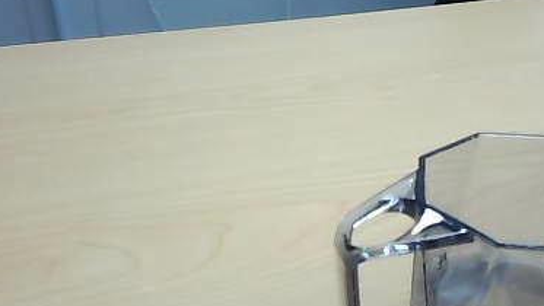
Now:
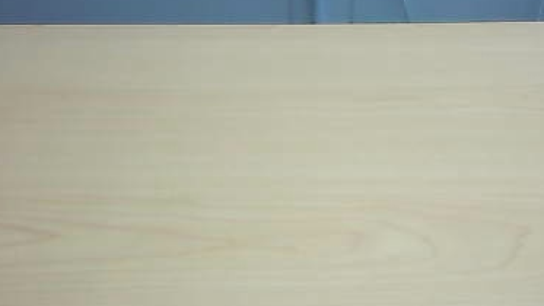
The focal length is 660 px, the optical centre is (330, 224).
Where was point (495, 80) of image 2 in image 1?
[206, 84]
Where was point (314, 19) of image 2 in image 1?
[59, 37]
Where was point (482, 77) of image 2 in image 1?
[194, 83]
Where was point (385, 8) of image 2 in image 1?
[135, 19]
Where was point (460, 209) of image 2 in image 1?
[164, 216]
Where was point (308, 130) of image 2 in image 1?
[4, 158]
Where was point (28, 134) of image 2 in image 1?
out of view
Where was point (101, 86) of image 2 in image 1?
out of view
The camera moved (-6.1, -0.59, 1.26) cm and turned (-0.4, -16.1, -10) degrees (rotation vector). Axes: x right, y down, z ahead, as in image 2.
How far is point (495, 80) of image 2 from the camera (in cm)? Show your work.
In image 1: (206, 84)
Lens distortion: small
With the camera's turn undone = (206, 84) rotated by (0.4, 16.1, 10) degrees = (419, 77)
Parallax in x = 419 - 495 = -76 px
Pixels from centre = 419 - 330 = 89 px
Depth = (focal length × move right - pixels from centre × move ahead) / parallax = (660 × (-6.1) - 89 × 1.26) / (-76) = (-4026 - 112.14) / (-76) = -4138.14 / (-76) = 54.4 cm
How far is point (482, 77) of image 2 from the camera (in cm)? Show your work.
In image 1: (194, 83)
Lens distortion: small
With the camera's turn undone = (194, 83) rotated by (0.4, 16.1, 10) degrees = (407, 75)
Parallax in x = 407 - 482 = -75 px
Pixels from centre = 407 - 330 = 77 px
Depth = (focal length × move right - pixels from centre × move ahead) / parallax = (660 × (-6.1) - 77 × 1.26) / (-75) = (-4026 - 97.02) / (-75) = -4123.02 / (-75) = 55.0 cm
